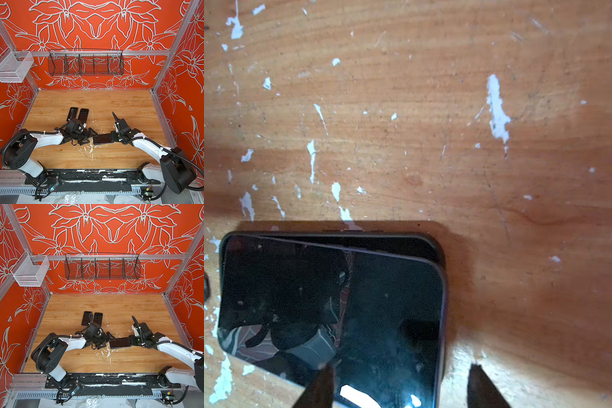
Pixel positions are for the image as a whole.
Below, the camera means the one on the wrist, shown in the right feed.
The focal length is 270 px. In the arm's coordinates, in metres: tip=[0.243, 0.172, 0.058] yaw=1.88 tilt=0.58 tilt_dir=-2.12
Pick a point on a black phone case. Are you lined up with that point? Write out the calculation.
Black phone case: at (399, 241)
Spot straight below the gripper: (420, 347)
Error right in the picture ≈ -0.012 m
Error up in the picture ≈ 0.044 m
Picture right, in the arm's axes = (cos(yaw), sin(yaw)) = (cos(1.88), sin(1.88)) = (-0.304, 0.953)
Picture up, in the arm's axes = (-sin(yaw), cos(yaw)) = (-0.953, -0.304)
Move = error right * picture right + error up * picture up = -0.012 * (-0.304, 0.953) + 0.044 * (-0.953, -0.304) = (-0.038, -0.025) m
New position = tip + move = (0.243, 0.172) + (-0.038, -0.025) = (0.205, 0.147) m
Length of the move = sqrt((-0.038)^2 + (-0.025)^2) = 0.045 m
Lined up (within 0.02 m)? 0.045 >= 0.02, so no
